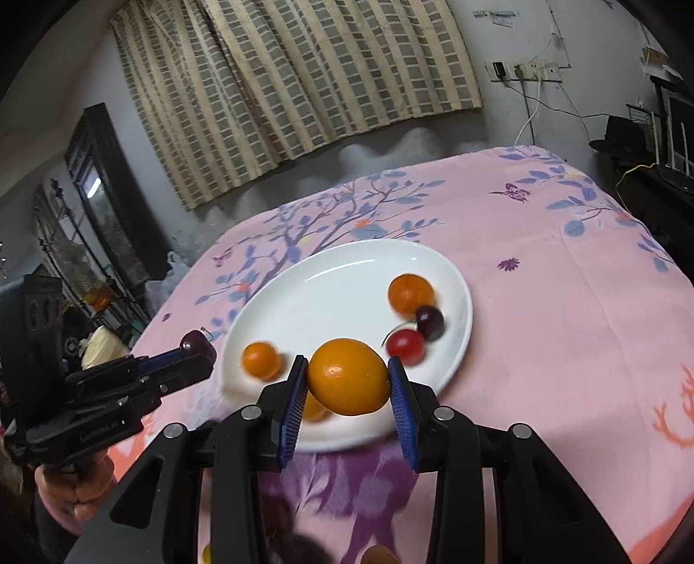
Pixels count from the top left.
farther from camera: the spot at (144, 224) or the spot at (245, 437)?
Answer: spot at (144, 224)
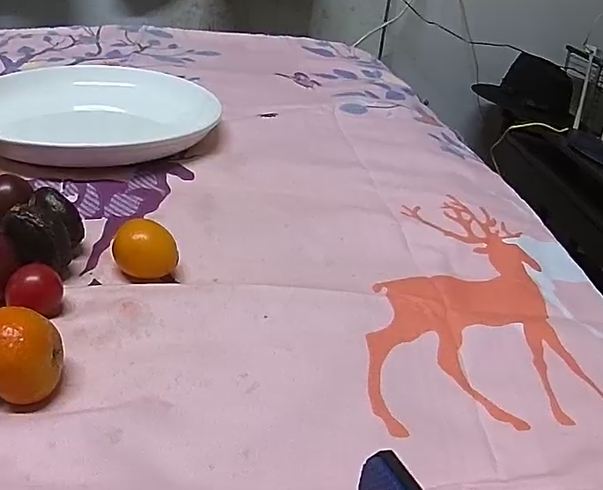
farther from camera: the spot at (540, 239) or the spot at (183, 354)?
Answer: spot at (540, 239)
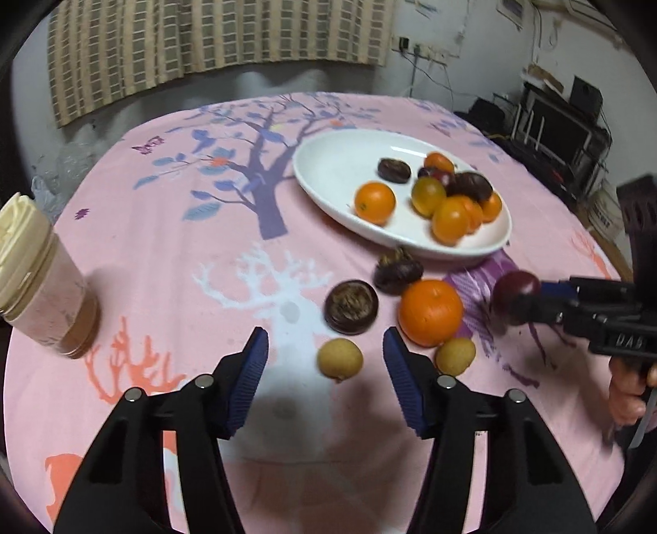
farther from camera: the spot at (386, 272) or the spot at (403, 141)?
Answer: spot at (403, 141)
